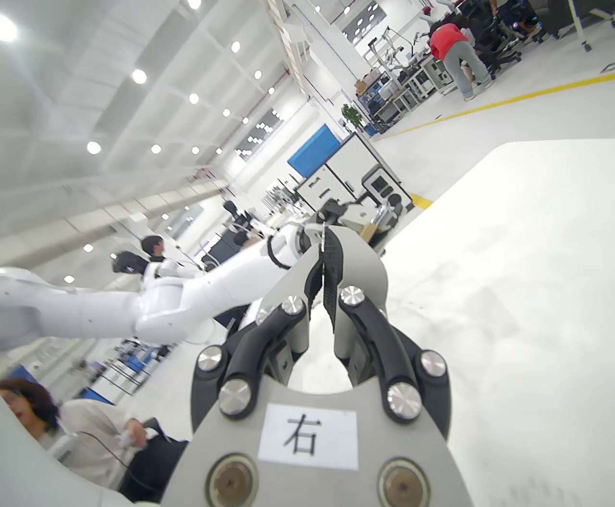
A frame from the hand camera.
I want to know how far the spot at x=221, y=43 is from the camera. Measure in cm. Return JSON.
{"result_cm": 375.0}
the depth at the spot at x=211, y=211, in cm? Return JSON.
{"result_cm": 579.8}
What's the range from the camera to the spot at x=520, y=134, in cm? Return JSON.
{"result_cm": 184.1}
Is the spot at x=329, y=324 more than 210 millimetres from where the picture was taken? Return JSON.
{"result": true}
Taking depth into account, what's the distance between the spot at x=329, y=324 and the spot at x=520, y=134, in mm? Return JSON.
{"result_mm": 2416}
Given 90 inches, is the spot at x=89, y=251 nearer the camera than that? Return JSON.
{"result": false}
